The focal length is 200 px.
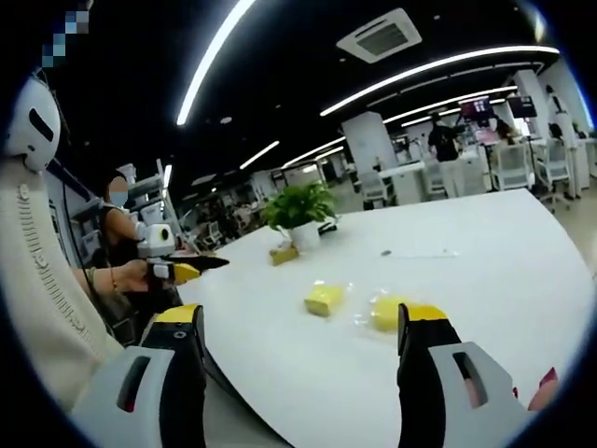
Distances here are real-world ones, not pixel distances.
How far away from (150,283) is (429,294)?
1.966 feet

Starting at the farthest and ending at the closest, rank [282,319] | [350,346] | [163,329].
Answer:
[282,319]
[350,346]
[163,329]

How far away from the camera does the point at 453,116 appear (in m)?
4.083

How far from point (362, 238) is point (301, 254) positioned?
0.297 m

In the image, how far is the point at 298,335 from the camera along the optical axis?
1.333 ft

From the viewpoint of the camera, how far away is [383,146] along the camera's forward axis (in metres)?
5.261

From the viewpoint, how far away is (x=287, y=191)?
93.4 centimetres

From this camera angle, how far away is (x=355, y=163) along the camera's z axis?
5678 mm

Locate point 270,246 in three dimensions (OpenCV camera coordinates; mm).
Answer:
(-199, 174, 1297)

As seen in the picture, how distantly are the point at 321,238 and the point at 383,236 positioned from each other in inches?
15.00

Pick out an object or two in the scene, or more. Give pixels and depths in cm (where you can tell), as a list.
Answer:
- table [485, 271]
- potted plant [300, 211]: 92.2 cm

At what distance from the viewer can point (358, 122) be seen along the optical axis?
5345mm

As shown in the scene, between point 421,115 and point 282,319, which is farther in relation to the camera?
point 421,115

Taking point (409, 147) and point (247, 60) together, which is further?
point (409, 147)

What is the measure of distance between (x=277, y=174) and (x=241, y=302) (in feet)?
18.418

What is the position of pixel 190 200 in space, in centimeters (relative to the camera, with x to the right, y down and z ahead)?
(-355.5, -66.9, 571.2)

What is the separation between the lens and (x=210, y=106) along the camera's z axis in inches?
108.91

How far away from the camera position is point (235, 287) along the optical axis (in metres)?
0.814
